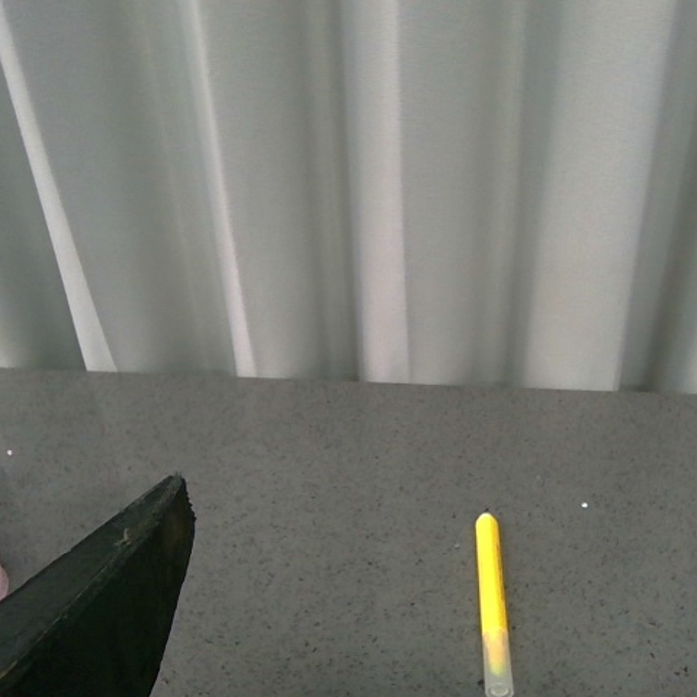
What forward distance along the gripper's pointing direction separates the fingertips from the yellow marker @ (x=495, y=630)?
Around 11.5 centimeters.
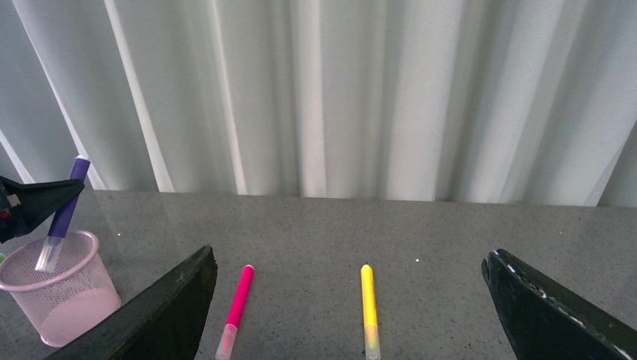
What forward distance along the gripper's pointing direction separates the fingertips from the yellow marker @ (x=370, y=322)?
Around 11.9 centimeters.
